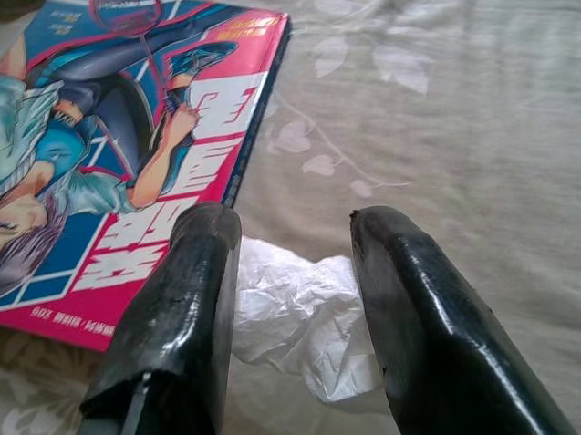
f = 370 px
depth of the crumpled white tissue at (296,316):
9.4 centimeters
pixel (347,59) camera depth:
21.4 centimeters
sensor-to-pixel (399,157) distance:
18.4 centimeters
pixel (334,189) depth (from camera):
17.7 centimeters
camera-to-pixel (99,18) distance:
22.5 centimeters
